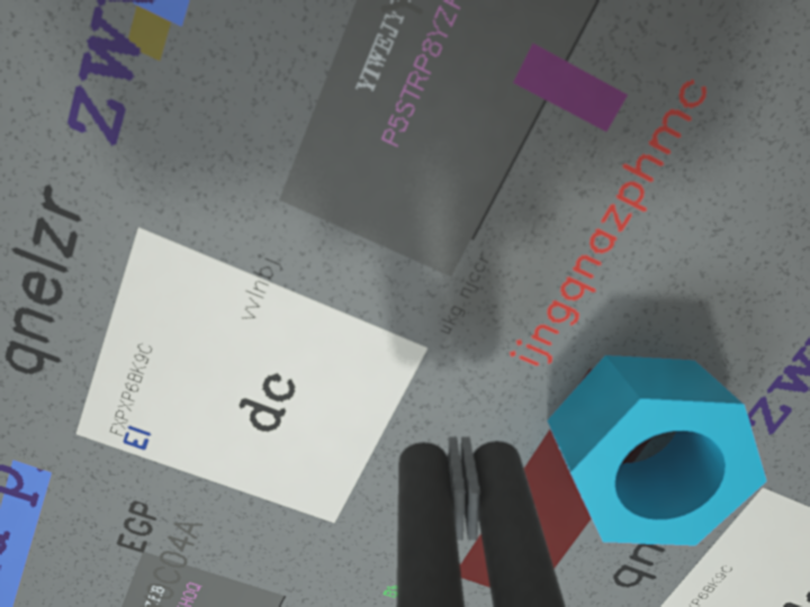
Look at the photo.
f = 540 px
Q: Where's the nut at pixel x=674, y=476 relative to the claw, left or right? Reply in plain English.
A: Confirmed: right.
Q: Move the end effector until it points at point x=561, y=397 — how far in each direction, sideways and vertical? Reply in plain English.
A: 2.8 centimetres right and 0.1 centimetres up.
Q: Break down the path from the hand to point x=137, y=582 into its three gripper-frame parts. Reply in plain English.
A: 8.7 centimetres left, 5.8 centimetres down and 1.8 centimetres forward, relative to the hand.
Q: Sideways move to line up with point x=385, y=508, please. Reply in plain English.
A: Should be 1.7 centimetres left.
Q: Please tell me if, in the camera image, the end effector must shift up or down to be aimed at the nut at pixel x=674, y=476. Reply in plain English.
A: Down, toward the nut at pixel x=674, y=476.
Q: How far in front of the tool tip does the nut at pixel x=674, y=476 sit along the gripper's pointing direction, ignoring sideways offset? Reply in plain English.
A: 1.3 centimetres along the approach axis.
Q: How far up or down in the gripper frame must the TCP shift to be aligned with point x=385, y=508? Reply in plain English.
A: Nudge it 3.3 centimetres down.
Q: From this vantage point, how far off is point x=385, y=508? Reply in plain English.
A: 14.7 centimetres.
